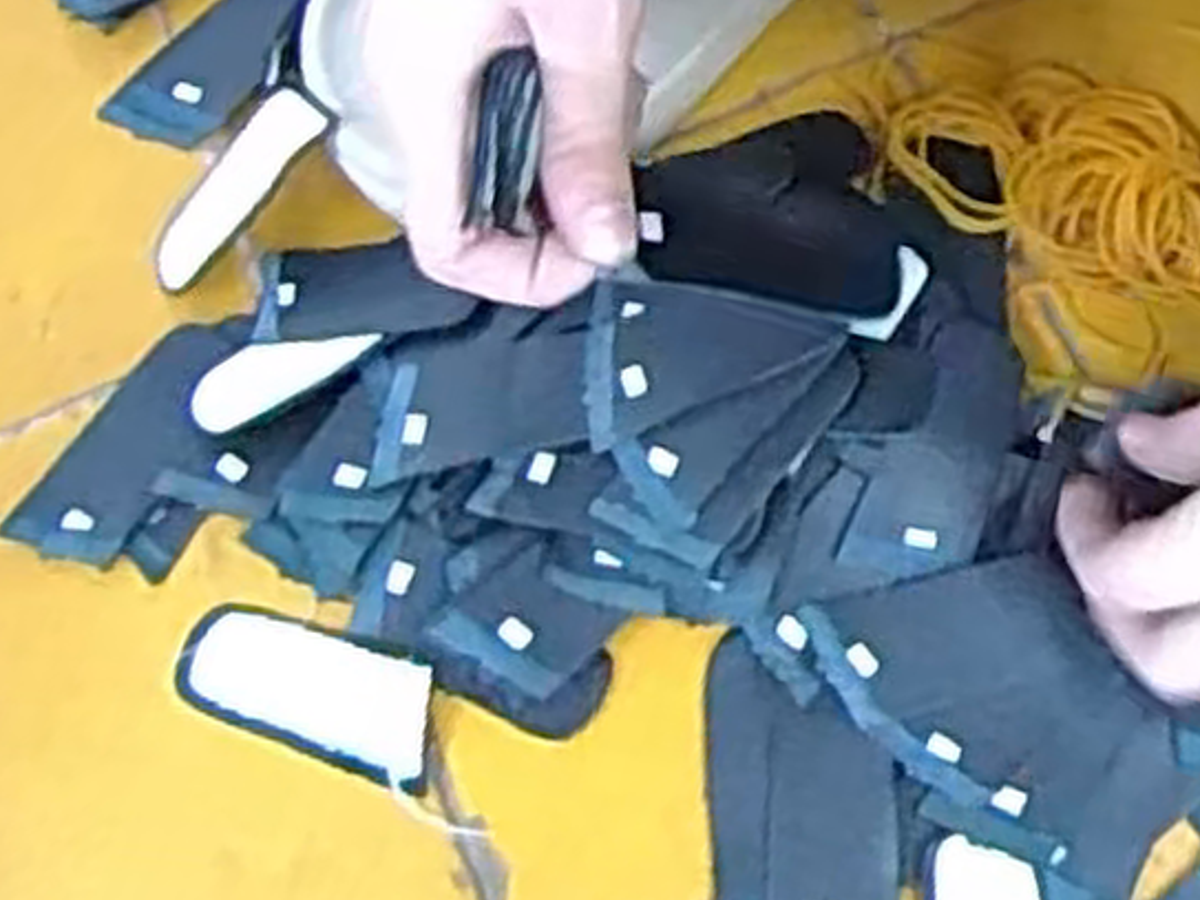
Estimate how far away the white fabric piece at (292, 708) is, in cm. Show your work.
Opposite edges: (185, 639), (431, 738)
Real size ≈ 7.0 cm
Size in the image = sqrt((431 - 185)^2 + (738 - 639)^2) = 265 px
Focal length ≈ 1710 px
Distance from the camera = focal length * real size / size in the image = 1710 * 7.0 / 265 = 45.2 cm
